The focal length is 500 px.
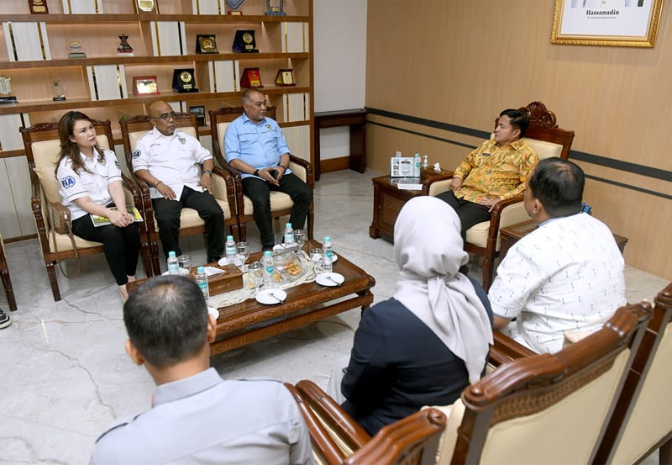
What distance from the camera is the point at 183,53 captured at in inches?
169

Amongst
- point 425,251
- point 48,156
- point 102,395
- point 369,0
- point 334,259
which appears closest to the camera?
point 425,251

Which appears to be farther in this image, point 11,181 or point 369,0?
point 369,0

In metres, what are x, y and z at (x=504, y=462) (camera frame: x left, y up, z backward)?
(-0.36, -0.49, -1.06)

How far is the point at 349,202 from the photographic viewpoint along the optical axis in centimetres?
504

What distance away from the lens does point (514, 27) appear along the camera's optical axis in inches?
164

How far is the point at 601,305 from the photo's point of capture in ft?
5.57

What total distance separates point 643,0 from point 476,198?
167cm

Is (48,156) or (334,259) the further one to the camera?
(48,156)

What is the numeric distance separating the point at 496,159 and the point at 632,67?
43.3 inches

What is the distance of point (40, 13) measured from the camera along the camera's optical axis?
372 cm

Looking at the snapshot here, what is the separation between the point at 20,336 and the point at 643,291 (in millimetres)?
3880

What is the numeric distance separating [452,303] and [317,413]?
0.54 m

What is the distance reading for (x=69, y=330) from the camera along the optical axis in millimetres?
2859

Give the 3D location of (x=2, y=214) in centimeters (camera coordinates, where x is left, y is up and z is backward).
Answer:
(264, 15, -395)

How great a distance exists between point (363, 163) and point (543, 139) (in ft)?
8.89

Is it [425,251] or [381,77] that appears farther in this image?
[381,77]

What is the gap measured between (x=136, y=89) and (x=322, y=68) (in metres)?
2.13

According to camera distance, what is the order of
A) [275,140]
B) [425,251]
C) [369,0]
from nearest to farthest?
[425,251]
[275,140]
[369,0]

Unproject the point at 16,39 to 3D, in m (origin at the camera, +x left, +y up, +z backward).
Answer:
(2.33, 1.41, -3.64)

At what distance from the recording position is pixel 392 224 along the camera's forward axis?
3969mm

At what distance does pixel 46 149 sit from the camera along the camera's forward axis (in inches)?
133

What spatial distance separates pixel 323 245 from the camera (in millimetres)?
2932
